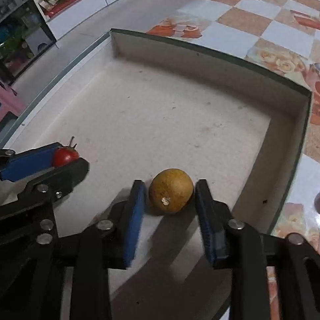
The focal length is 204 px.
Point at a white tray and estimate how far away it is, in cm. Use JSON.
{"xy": [174, 115], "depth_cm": 16.5}
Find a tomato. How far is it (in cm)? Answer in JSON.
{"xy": [64, 155], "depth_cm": 13.9}
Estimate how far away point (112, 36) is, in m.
0.199
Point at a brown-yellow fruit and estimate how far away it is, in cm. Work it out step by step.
Location: (170, 190)
Opposite edges: (154, 207), (187, 174)
Apparent size = sqrt((187 - 154)^2 + (207 - 174)^2) = 47 px
True size: about 2.7 cm
Distance from the camera = focal length * true size / apparent size = 204 * 2.7 / 47 = 11.7 cm
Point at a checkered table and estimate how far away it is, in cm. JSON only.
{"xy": [289, 9], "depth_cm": 24.6}
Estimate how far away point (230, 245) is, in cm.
6.6
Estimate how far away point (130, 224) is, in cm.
7.7
